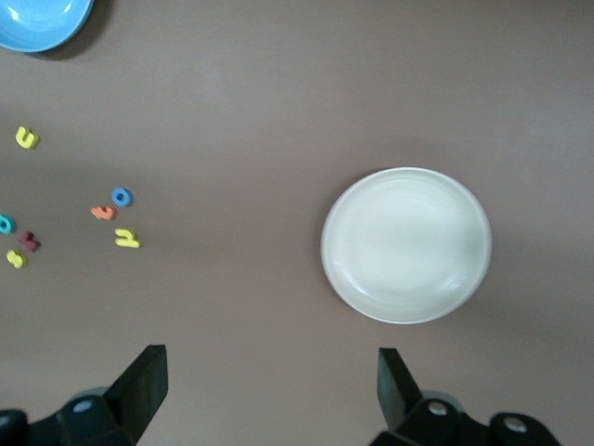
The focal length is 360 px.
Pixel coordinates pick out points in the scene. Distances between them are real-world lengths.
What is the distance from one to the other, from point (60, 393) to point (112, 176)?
38.4 centimetres

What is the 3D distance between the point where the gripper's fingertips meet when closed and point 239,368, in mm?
407

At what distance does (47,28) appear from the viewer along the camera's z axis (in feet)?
1.49

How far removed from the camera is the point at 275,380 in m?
0.53

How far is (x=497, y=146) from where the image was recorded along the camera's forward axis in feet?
1.39

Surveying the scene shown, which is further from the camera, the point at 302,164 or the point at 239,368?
the point at 239,368

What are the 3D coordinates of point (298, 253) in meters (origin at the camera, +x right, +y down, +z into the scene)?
(-0.001, 0.038, 0.483)

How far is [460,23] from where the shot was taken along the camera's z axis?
40.0 centimetres

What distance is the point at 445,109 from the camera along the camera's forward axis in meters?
0.42

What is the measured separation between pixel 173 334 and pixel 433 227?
1.319 ft

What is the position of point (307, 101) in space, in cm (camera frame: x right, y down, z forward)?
(1.0, -15.1, 44.0)

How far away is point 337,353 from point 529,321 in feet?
0.83

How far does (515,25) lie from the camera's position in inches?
15.50

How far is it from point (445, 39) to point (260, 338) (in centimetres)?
45.1

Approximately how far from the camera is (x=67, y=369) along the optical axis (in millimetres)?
576

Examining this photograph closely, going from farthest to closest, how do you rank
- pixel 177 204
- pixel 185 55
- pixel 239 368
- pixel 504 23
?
pixel 239 368 > pixel 177 204 > pixel 185 55 > pixel 504 23

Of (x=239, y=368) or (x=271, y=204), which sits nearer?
(x=271, y=204)

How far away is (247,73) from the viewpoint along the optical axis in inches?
17.42

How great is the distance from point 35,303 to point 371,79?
59.5 centimetres

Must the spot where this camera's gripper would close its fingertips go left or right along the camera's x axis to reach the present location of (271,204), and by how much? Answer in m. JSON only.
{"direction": "left", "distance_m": 0.026}

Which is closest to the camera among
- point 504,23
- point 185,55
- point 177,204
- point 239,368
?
point 504,23

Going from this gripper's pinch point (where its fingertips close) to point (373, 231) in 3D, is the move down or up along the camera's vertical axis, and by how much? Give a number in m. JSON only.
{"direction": "up", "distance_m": 0.050}

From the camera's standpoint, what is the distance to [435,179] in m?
0.42

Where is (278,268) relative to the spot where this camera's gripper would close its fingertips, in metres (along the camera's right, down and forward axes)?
(-0.017, 0.001, 0.328)

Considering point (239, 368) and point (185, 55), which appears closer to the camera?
point (185, 55)

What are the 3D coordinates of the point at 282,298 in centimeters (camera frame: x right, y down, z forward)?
(-2.3, 10.3, 50.0)

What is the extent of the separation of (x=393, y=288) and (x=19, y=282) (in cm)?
56.5
